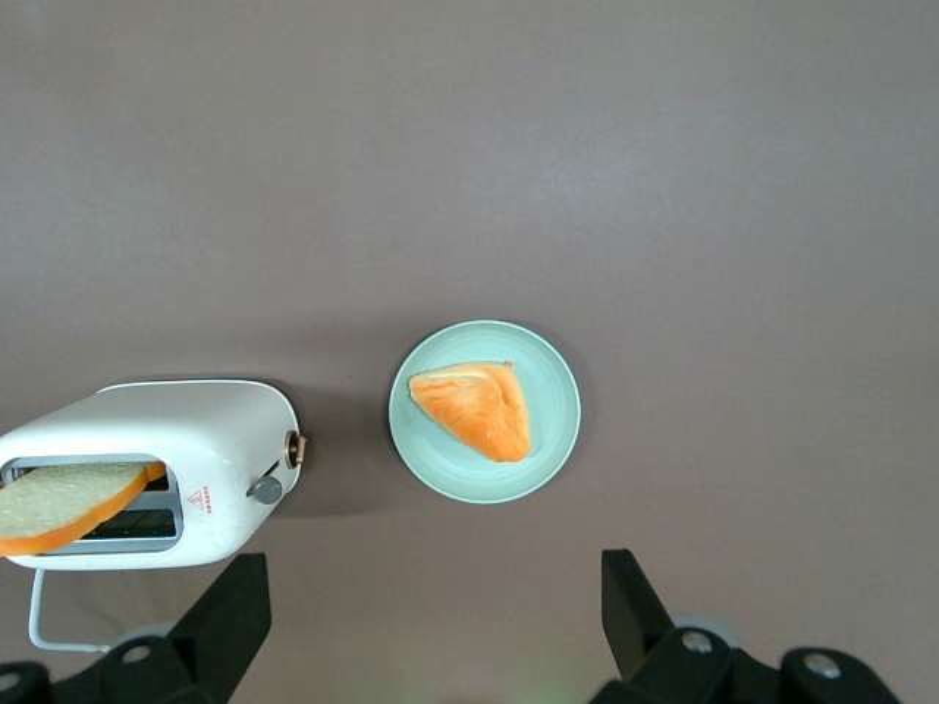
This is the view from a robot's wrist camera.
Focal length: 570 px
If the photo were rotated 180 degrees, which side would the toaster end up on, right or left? right
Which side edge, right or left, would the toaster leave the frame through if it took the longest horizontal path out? right
